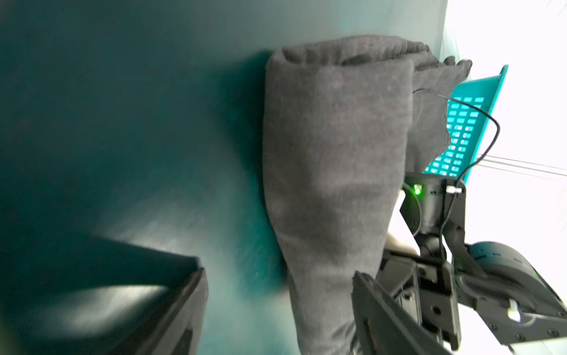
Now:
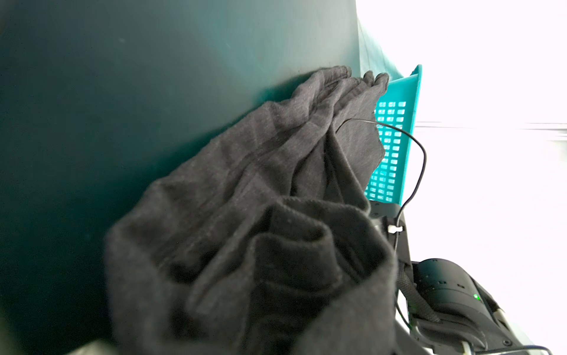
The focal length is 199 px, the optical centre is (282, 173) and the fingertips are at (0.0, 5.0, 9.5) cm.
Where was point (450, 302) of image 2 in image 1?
[502, 265]
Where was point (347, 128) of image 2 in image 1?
[419, 99]
